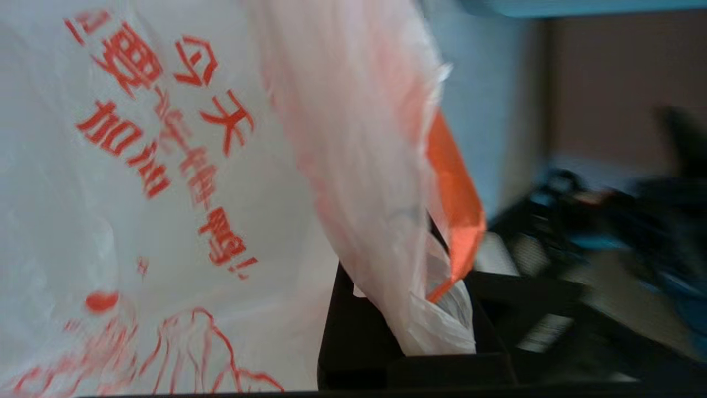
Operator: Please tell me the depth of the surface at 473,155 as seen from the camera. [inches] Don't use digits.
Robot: thirty-nine inches
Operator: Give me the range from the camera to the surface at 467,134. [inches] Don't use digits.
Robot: thirty-nine inches
